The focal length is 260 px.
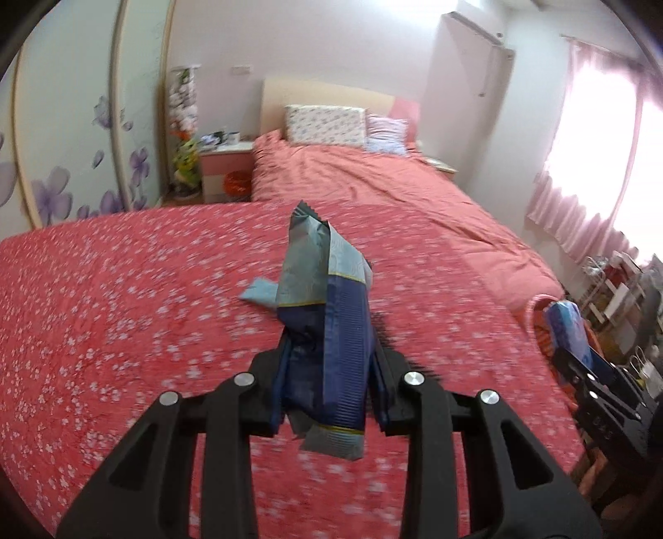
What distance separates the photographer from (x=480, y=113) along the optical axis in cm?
220.1

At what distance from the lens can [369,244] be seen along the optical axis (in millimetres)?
392

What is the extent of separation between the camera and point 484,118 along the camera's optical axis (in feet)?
7.399

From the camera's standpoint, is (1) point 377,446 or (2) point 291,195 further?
(2) point 291,195

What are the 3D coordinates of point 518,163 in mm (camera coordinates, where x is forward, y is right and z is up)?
(2052, 2043, 1189)

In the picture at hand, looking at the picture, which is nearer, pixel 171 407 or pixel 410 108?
pixel 171 407

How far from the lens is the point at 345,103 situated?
181.2 cm

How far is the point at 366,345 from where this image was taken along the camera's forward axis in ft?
0.295

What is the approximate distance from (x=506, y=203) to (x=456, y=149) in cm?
85.4

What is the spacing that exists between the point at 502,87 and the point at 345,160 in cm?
243.1

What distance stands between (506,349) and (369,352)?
0.938ft

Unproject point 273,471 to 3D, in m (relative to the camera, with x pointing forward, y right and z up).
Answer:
(0.142, -0.043, -0.148)

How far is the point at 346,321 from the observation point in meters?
0.093

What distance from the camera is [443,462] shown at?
0.043 m

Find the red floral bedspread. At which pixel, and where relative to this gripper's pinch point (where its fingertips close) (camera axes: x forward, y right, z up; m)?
[124,315], offset (0.082, -0.230, -0.014)

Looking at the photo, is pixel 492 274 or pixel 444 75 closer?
pixel 492 274

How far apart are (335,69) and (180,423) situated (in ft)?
7.821

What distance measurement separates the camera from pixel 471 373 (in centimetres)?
23.5
